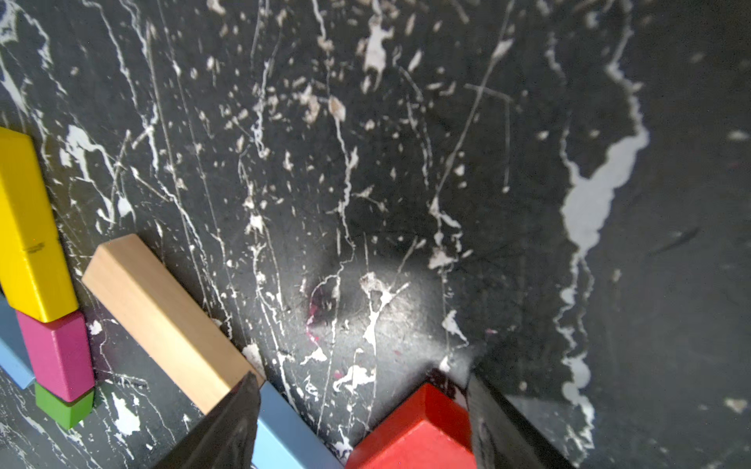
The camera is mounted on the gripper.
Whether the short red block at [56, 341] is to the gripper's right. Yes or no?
no
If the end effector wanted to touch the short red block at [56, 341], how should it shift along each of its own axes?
left by 17.4 cm; down by 2.6 cm; forward by 4.3 cm
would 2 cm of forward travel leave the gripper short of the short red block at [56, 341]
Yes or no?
yes
